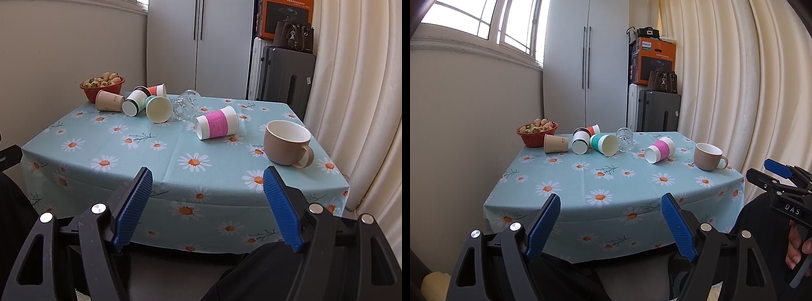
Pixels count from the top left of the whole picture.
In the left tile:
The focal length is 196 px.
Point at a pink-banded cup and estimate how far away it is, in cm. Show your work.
Pixel: (216, 122)
Opposite edges: (212, 111), (221, 137)
Apparent size = sqrt((221 - 212)^2 + (137 - 111)^2) = 28 px
Real size ≈ 6.3 cm
Distance from the camera = focal length * real size / apparent size = 196 * 6.3 / 28 = 44.1 cm
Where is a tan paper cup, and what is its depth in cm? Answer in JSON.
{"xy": [109, 100], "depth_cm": 55.9}
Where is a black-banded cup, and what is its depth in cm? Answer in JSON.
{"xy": [135, 100], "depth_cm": 55.2}
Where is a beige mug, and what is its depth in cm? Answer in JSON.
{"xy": [288, 141], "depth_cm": 33.7}
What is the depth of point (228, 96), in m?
1.893
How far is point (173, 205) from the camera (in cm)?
33.3
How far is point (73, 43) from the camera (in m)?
0.797
